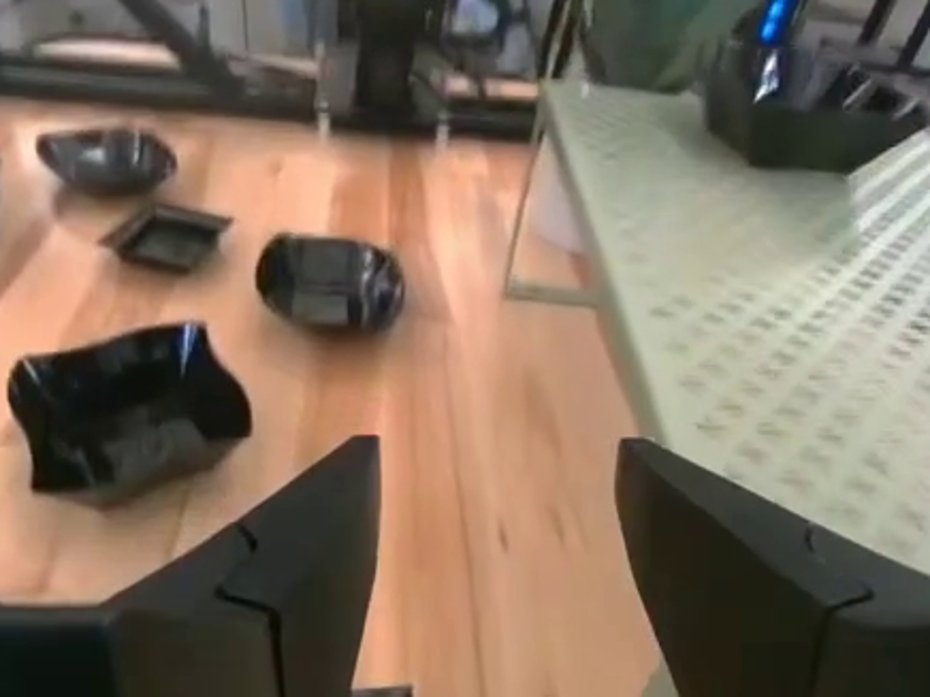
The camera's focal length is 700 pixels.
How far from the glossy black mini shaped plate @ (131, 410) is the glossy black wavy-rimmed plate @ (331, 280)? approximately 13.6 centimeters
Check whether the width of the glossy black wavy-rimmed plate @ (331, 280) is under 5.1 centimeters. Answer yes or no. no
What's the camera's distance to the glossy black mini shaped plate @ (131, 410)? approximately 32.2 centimeters
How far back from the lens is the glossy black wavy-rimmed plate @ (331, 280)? approximately 40.7 centimeters
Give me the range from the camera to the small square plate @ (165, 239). approximately 45.1 centimeters
